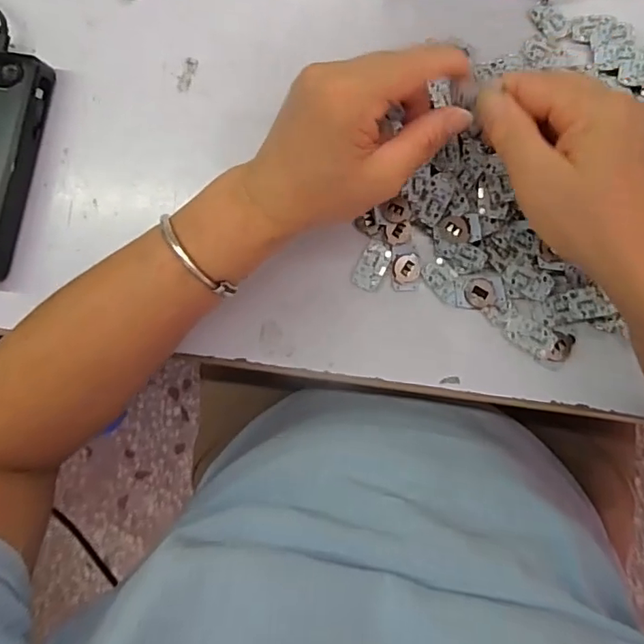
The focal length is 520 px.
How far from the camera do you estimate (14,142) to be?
343 mm

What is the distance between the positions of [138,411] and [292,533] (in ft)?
3.106

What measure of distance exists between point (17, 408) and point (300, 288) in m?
0.167

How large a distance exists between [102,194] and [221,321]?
0.123 m

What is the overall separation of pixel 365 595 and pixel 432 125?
22.4cm

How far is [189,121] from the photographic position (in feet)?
1.160

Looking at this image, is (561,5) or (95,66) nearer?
(561,5)

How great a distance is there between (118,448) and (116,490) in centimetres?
8.1

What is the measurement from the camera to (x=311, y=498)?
13.29 inches

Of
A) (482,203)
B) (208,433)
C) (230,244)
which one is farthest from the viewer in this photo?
(208,433)

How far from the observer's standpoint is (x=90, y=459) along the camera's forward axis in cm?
119.2

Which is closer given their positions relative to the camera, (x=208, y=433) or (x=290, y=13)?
(x=290, y=13)

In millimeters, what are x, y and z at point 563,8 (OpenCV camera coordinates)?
(166, -215, 315)

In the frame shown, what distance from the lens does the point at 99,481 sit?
1.190 m

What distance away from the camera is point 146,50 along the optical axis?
0.352m

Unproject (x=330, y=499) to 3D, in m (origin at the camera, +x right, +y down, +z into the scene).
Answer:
(0.006, 0.098, 0.337)

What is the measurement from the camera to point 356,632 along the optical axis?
10.18 inches

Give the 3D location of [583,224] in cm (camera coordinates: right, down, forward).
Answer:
(11.7, -4.5, 22.4)

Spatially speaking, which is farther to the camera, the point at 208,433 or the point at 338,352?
the point at 208,433

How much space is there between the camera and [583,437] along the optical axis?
482 millimetres

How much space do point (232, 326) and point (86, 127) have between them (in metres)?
0.177

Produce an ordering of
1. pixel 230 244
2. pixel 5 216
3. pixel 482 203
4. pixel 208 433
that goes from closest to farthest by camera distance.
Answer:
pixel 230 244, pixel 482 203, pixel 5 216, pixel 208 433

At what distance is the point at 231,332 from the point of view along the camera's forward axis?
1.172 ft
